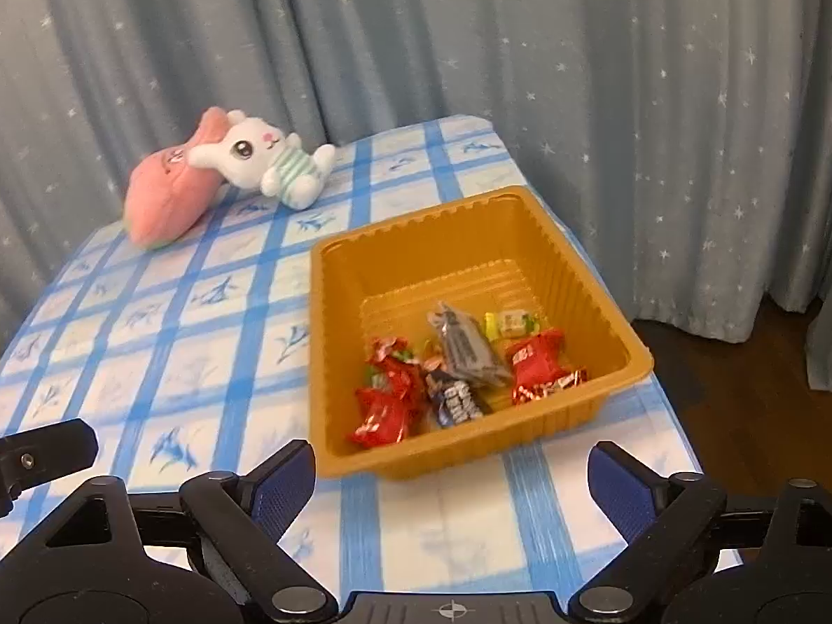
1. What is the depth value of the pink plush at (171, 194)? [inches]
25.4 inches
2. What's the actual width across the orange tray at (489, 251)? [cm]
21.1 centimeters
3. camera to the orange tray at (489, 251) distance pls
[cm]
50.7 centimeters
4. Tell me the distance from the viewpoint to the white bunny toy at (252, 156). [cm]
62.2 centimeters
